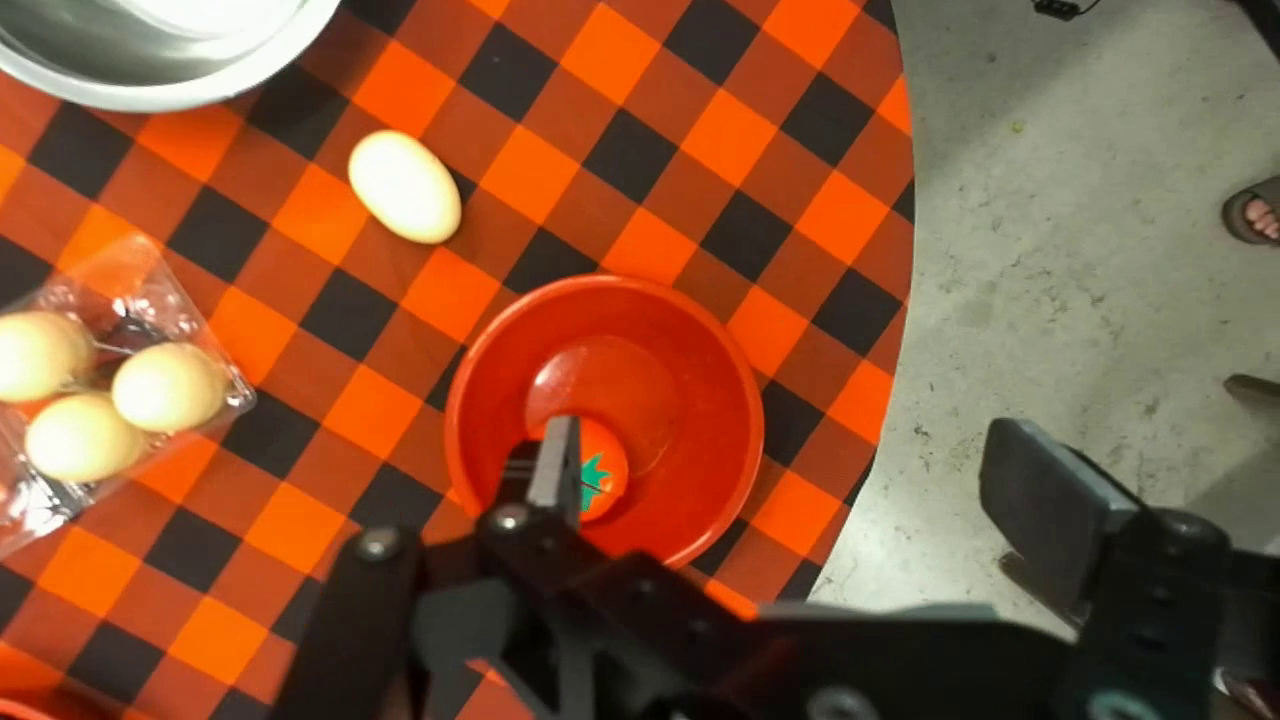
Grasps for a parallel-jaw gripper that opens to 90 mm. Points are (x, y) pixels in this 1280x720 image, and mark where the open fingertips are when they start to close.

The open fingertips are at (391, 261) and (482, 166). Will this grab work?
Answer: Yes

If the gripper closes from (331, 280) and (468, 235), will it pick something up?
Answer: No

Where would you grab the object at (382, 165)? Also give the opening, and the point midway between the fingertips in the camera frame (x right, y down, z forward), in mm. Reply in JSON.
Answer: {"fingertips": [[373, 233], [457, 148]], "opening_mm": 65, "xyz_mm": [-122, -93, 397]}

